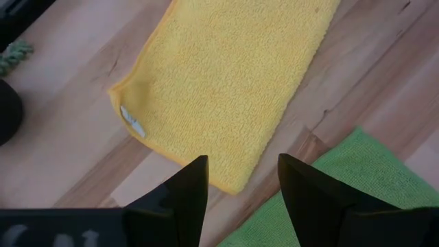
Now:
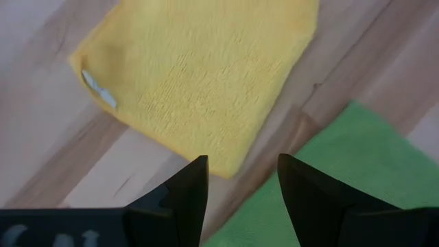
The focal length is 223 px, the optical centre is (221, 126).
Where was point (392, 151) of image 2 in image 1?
[388, 175]
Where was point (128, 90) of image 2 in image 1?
[153, 120]
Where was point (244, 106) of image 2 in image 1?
[251, 133]
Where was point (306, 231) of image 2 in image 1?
on the gripper
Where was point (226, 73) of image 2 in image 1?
[235, 104]
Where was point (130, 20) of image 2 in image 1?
[155, 60]
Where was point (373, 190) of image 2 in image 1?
hidden
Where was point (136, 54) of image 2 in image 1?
[160, 89]
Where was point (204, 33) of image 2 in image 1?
[217, 70]
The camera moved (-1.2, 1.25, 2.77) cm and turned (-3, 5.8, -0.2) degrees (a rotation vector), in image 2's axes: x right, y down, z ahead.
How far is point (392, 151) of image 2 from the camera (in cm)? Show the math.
In image 1: (388, 175)
Lens distortion: small
Corrected for the turn = (388, 175) rotated by (3, -5.8, 0.2) degrees = (354, 161)
Shift in x = 354 - 392 = -38 px
Pixels from centre = 354 - 221 = 133 px
Depth = (focal length * move right - pixels from centre * move ahead) / shift = (223 * (-1.2) - 133 * 2.77) / (-38) = (-267.6 - 368.41) / (-38) = -636.01 / (-38) = 16.7 cm
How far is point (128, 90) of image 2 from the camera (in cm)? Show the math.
In image 1: (153, 120)
Lens distortion: small
Corrected for the turn = (153, 120) rotated by (3, -5.8, 0.2) degrees = (127, 108)
Shift in y = 108 - 90 = 18 px
Pixels from centre = 108 - 126 = -18 px
Depth = (focal length * move down - pixels from centre * move ahead) / shift = (223 * 1.25 - (-18) * 2.77) / 18 = (278.75 - (-49.86)) / 18 = 328.61 / 18 = 18.3 cm
